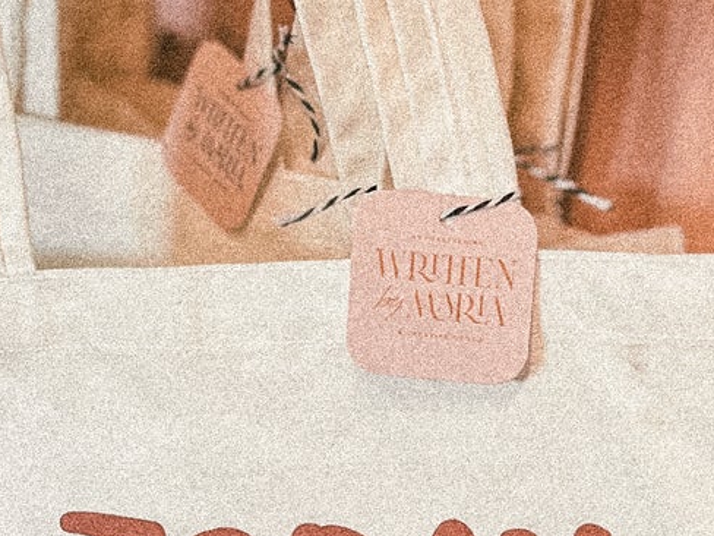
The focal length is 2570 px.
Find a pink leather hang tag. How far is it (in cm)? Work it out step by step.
Pixel: (441, 286)
Edges: (357, 207), (525, 365)
Apparent span = √((525 - 357)² + (365 - 207)²) = 231 px
Physical span ≈ 6.9 cm
Depth = focal length · physical span / apparent span = 2570 · 6.9 / 231 = 76.8 cm
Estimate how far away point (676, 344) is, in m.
0.776
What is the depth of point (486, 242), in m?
0.765
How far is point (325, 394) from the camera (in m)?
0.783
